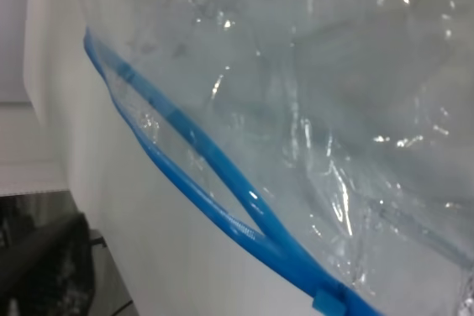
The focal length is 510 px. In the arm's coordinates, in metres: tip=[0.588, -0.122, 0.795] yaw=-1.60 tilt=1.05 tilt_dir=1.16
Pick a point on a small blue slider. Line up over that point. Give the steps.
Small blue slider: pixel (328, 303)
Spot straight below the gripper: (459, 206)
Gap right in the picture ~ -0.012 m
Gap up in the picture ~ -0.025 m
Picture right, in the arm's axes = (cos(yaw), sin(yaw)) = (cos(-1.60), sin(-1.60)) = (-0.029, -1.000)
Picture up, in the arm's axes = (-sin(yaw), cos(yaw)) = (1.000, -0.029)
Move = gap right * picture right + gap up * picture up = -0.012 * (-0.029, -1.000) + (-0.025) * (1.000, -0.029) = (-0.025, 0.013) m
Target = tip + move = (0.588, -0.122) + (-0.025, 0.013) = (0.563, -0.109) m
Length of the move = sqrt((-0.025)**2 + 0.013**2) = 0.028 m
Lined up already (within 0.02 m)? 0.028 >= 0.02, so no
